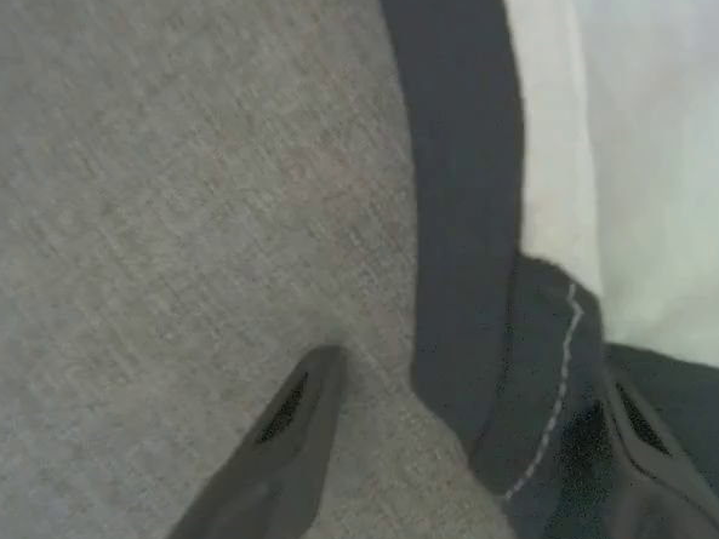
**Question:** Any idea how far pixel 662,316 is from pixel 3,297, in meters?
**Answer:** 0.111 metres

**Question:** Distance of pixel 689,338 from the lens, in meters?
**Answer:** 0.094 metres

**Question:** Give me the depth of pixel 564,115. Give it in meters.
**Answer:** 0.089 metres

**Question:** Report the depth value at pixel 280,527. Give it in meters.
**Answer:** 0.079 metres

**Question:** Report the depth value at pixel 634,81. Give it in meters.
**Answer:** 0.090 metres

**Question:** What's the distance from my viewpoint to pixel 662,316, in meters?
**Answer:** 0.093 metres

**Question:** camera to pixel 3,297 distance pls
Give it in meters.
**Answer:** 0.108 metres

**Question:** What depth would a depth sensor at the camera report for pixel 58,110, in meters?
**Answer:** 0.108 metres

